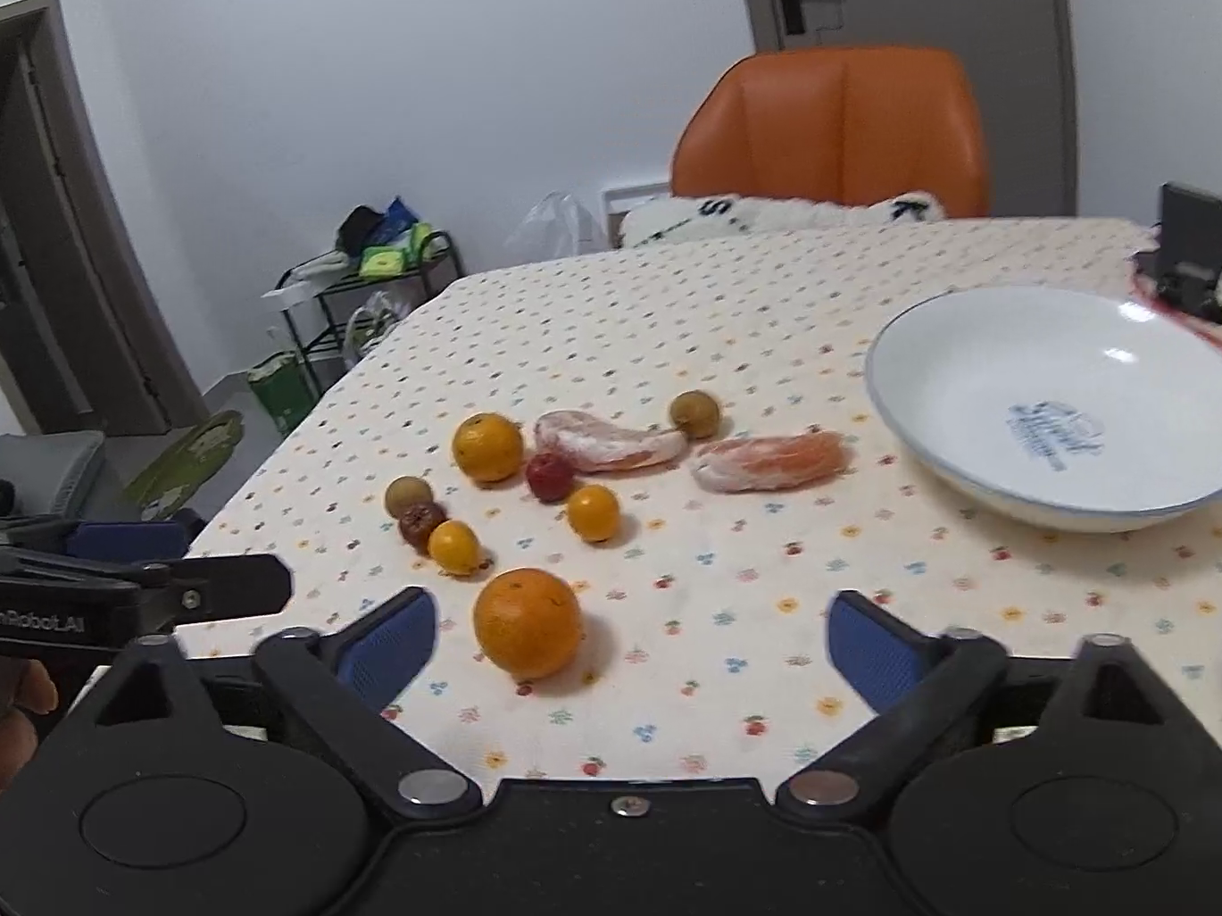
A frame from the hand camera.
* **breadth of the large round orange located at (523, 613) (centimeters):** 3.9
* **depth at the large round orange located at (523, 613) (centimeters):** 22.8
* **the white plate located at (1079, 412) range from camera (centimeters):** 28.9
